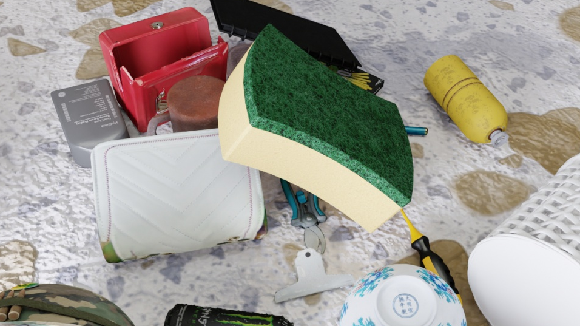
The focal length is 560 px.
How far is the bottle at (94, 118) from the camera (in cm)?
78.5
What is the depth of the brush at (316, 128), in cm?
71.0
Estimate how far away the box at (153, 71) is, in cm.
82.2
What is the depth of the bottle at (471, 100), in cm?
85.4
